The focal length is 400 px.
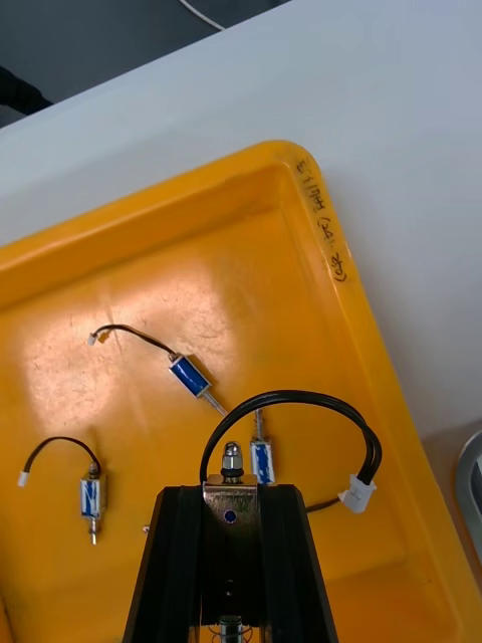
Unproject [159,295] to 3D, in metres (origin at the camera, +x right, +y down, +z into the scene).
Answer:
(-0.055, -0.012, 0.299)

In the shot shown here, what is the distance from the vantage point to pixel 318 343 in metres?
0.285

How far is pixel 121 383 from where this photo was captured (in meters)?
0.300

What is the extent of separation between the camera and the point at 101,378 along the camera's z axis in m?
0.301

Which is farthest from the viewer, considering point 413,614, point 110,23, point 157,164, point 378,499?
point 110,23

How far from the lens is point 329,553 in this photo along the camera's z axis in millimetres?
278

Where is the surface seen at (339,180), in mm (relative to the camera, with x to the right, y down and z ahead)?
(80, -97, 291)

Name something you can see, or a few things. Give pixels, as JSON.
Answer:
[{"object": "looped black cable", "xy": [301, 401]}]

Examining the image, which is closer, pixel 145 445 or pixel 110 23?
pixel 145 445

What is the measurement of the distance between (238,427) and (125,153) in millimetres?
229

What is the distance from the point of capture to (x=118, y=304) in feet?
0.993

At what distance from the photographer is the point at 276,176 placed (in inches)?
9.40

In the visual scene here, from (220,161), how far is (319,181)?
0.059 m

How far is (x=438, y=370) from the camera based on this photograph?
276mm

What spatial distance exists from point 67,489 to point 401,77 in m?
0.399

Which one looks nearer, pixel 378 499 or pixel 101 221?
pixel 101 221

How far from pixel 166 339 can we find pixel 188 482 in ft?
0.352

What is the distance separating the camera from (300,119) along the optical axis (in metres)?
0.296
